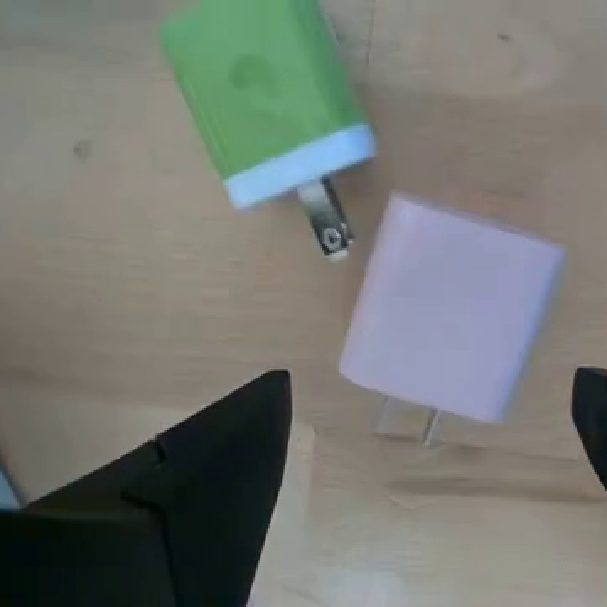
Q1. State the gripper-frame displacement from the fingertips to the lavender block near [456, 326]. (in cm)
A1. right: 0.4 cm, then up: 0.9 cm, then forward: 1.4 cm

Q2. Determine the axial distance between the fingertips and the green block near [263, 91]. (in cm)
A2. 1.7 cm

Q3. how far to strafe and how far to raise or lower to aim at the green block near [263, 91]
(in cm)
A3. left: 3.4 cm, then up: 5.7 cm

